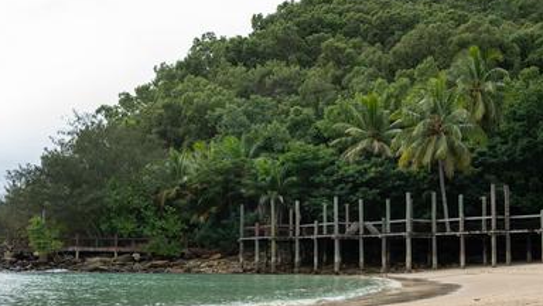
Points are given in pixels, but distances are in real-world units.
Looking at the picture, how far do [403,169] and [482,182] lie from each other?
15.3 ft

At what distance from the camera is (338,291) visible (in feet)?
80.5

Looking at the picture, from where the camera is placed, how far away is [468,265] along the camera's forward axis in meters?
40.4

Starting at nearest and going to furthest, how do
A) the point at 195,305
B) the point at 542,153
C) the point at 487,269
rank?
the point at 195,305 < the point at 487,269 < the point at 542,153

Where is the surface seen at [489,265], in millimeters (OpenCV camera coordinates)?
(11365, 5865, 37989)

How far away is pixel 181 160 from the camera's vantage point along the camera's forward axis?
193 ft

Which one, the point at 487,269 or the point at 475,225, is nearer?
the point at 487,269

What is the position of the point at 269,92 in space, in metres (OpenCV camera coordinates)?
(-0.24, -6.28, 75.74)

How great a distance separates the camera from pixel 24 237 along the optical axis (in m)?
61.9

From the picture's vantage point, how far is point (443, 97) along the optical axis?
141 feet

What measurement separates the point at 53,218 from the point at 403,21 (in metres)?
43.8

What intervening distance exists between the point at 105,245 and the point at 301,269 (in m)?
20.3

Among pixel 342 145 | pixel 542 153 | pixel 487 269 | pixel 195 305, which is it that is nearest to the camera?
pixel 195 305

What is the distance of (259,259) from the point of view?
48.7 metres

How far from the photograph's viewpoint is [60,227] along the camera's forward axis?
58.5 metres

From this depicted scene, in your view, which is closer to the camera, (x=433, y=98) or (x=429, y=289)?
(x=429, y=289)

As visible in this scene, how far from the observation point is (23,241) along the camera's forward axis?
61.9 metres

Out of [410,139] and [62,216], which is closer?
[410,139]

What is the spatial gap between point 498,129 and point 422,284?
816 inches

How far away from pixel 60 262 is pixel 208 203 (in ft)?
44.2

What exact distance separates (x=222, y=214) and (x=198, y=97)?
67.1 feet

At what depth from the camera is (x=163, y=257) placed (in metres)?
54.7

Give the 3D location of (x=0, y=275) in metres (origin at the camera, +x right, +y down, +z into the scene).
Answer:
(-18.65, 8.42, 48.71)
